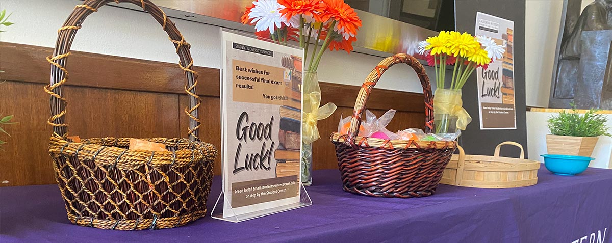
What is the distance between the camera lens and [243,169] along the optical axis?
1.79 ft

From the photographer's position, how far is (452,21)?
1.60m

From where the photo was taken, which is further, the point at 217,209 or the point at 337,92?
the point at 337,92

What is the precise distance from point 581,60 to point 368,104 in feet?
4.93

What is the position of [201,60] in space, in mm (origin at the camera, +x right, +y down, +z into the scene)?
(-262, -152, 990)

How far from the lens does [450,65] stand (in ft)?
4.74

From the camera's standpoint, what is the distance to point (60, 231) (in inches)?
18.2

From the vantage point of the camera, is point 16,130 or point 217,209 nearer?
point 217,209

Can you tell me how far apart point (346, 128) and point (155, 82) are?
17.2 inches

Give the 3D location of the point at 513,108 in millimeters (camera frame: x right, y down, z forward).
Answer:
(877, -54, 1668)

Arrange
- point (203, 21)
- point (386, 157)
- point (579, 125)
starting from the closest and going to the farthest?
point (386, 157) → point (203, 21) → point (579, 125)

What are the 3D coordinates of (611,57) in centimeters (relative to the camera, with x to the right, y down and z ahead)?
(156, -33, 201)

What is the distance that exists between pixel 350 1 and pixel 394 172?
2.15 feet

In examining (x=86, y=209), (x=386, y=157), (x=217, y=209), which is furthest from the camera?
(x=386, y=157)

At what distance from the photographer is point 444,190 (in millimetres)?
865

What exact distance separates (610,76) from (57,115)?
7.94ft

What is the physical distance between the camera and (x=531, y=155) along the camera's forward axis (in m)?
1.81

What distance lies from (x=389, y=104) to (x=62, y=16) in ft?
3.33

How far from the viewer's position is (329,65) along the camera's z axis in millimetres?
1254

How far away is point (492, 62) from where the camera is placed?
5.14ft

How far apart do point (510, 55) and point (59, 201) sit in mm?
1685

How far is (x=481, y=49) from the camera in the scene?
1097 millimetres

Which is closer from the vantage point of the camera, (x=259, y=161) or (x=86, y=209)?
(x=86, y=209)
